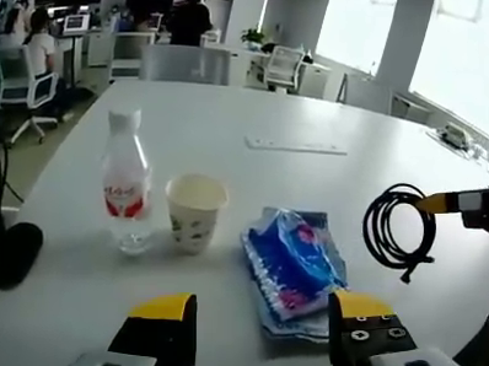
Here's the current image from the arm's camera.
> Can you estimate how long the paper cup is?
93 mm
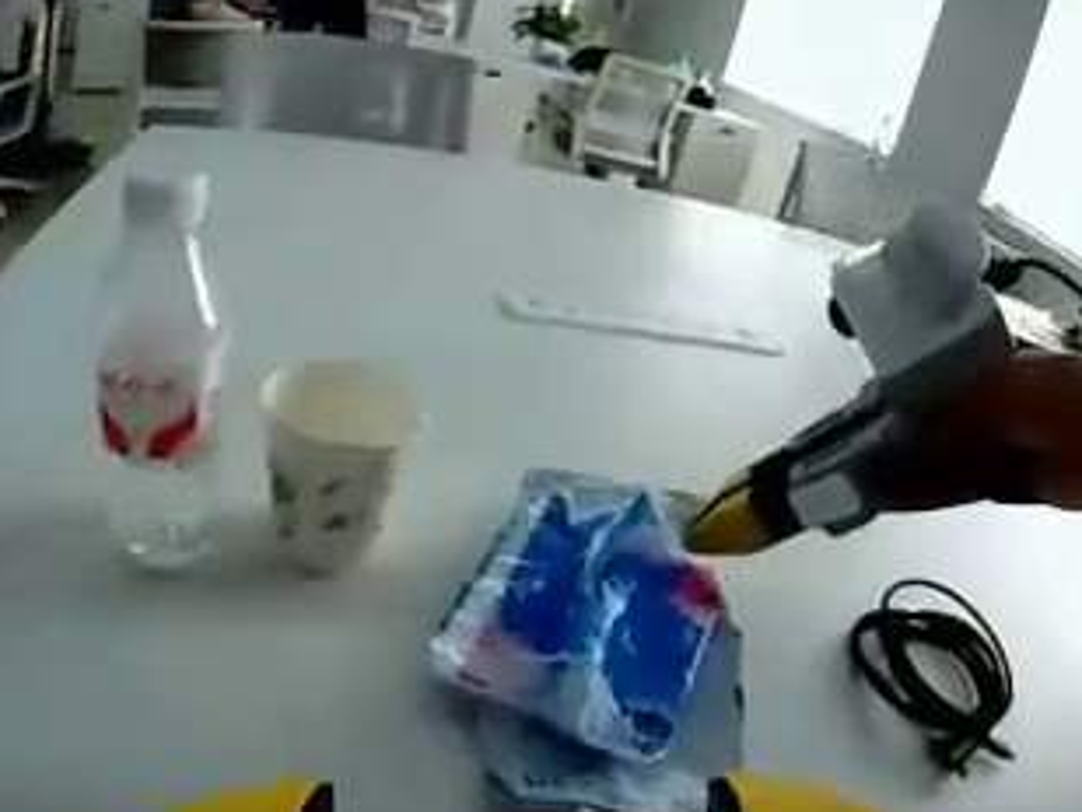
> Can you estimate how long the cup is?
95 mm
